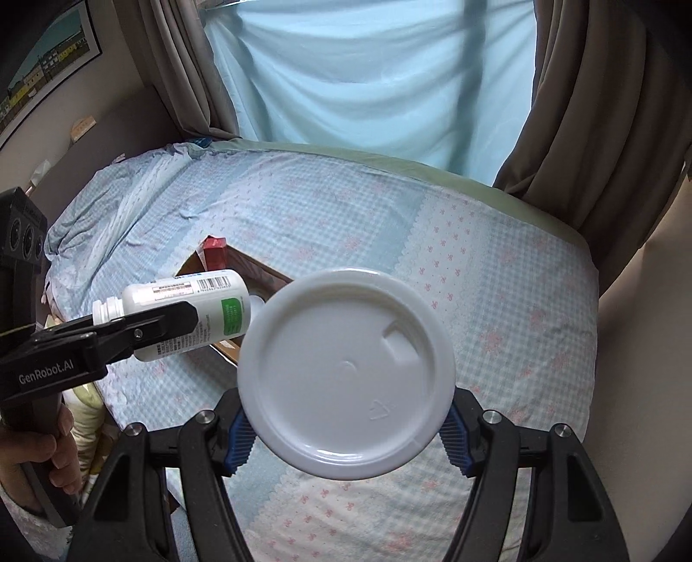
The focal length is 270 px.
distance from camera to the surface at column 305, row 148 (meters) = 0.79
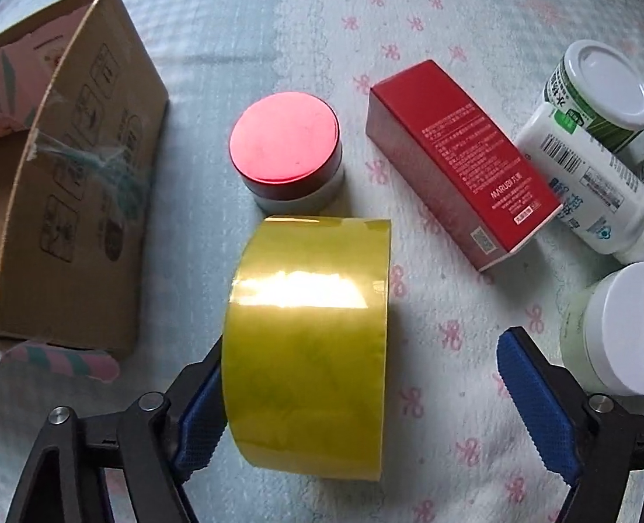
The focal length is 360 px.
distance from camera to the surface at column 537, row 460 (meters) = 0.14
